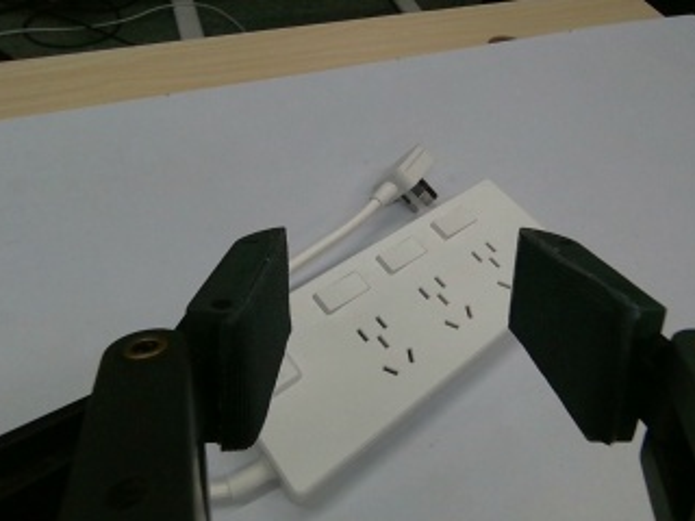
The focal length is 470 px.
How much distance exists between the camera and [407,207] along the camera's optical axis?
325mm

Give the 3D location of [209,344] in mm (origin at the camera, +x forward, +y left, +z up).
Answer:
(76, 22, -13)

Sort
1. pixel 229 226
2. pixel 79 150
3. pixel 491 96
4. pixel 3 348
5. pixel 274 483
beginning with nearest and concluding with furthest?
pixel 274 483, pixel 3 348, pixel 229 226, pixel 79 150, pixel 491 96

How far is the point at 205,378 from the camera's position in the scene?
7.7cm

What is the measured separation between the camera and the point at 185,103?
359mm

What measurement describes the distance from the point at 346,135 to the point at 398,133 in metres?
0.04

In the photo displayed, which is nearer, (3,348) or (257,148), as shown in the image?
(3,348)

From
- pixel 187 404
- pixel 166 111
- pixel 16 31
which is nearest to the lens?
pixel 187 404

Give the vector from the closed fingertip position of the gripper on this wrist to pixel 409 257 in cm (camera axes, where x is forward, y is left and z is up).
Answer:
(16.1, -2.1, 0.4)

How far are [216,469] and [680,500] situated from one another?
0.20 metres

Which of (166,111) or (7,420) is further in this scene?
(166,111)

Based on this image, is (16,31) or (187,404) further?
(16,31)

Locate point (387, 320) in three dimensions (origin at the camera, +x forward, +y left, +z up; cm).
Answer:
(25.0, -2.2, -3.2)

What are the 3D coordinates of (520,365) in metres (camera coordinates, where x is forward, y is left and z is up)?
(0.268, -0.100, -0.061)

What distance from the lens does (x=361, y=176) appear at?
0.34 m

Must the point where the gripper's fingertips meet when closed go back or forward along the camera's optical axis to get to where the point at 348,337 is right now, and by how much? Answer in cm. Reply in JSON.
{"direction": "forward", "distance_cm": 13.1}

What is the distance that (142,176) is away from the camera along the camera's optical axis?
31.8cm

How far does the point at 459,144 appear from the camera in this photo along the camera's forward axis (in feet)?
1.20

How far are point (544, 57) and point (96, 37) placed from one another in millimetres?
1608

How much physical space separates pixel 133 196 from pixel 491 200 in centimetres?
23.1

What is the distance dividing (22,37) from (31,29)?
44 mm

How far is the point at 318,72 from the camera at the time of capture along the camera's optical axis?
39.5cm

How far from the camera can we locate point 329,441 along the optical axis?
0.21 meters

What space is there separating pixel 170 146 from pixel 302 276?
140 millimetres

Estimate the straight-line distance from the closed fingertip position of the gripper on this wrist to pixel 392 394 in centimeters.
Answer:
13.3

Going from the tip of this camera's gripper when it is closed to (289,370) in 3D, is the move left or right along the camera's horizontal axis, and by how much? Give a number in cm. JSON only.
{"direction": "left", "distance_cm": 4.3}

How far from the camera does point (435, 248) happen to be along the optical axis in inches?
10.94
